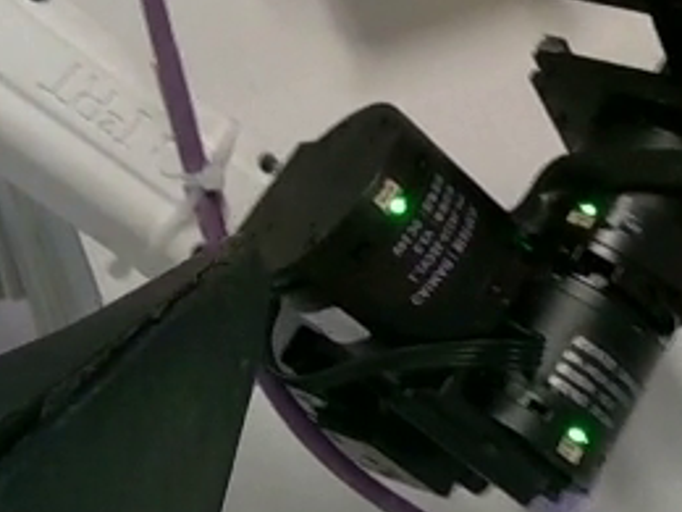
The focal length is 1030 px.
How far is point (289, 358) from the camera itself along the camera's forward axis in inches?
12.17

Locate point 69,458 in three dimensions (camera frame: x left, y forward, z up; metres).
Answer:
(0.022, 0.095, -0.017)

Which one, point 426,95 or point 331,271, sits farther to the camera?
point 426,95

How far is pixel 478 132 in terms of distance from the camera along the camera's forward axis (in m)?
0.632

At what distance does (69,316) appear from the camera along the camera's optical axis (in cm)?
64.7

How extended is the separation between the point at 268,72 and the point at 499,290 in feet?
1.481

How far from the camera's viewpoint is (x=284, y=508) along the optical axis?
56.1 cm

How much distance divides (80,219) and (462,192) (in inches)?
5.26

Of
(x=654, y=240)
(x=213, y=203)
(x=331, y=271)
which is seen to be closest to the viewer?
(x=331, y=271)

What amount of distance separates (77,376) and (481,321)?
7.13 inches

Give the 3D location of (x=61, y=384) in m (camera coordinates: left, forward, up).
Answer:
(0.024, 0.097, -0.011)

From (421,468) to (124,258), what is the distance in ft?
0.378

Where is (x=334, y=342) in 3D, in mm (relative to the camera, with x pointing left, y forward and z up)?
(1, 286, -23)

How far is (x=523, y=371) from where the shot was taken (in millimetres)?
273

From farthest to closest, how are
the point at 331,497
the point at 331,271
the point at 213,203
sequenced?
the point at 331,497, the point at 213,203, the point at 331,271

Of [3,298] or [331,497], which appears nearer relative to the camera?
[331,497]

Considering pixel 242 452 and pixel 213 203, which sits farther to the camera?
pixel 242 452

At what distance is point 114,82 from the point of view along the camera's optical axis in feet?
1.083

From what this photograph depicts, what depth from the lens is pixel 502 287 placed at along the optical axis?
271 millimetres

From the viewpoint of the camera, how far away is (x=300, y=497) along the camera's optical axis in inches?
22.12

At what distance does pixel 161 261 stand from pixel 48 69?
0.218 ft

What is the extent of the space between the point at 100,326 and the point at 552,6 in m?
0.598

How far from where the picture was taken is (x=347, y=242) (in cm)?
25.4
